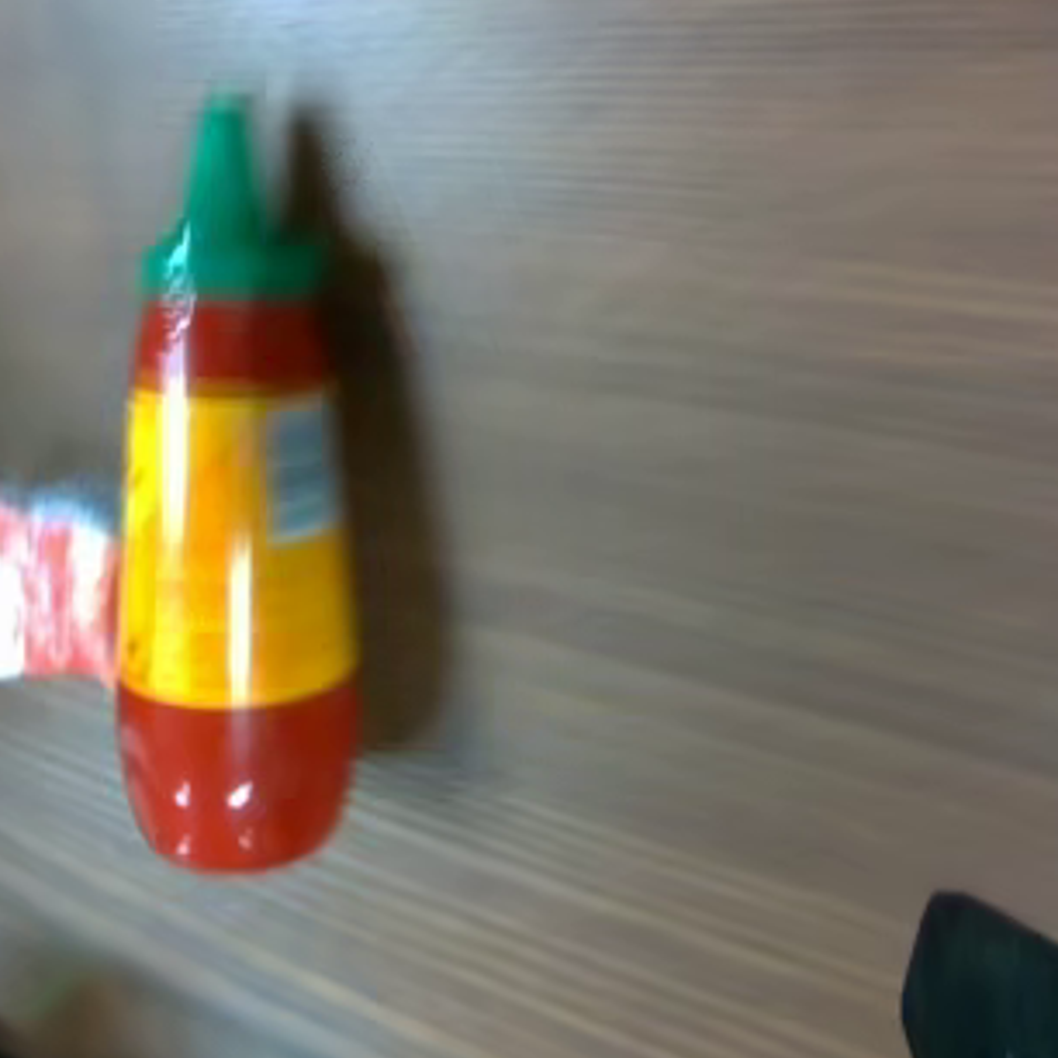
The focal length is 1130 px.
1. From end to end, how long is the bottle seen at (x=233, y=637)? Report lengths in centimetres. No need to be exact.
18 centimetres.
